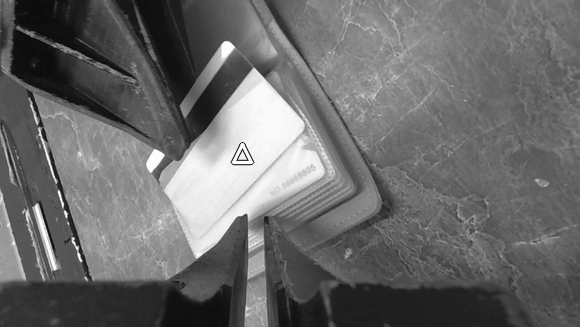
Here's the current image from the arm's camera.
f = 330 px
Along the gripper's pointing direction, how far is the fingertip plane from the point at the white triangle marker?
The forward offset of the point at the white triangle marker from the gripper's fingertips along the approach axis is 2.6 centimetres.
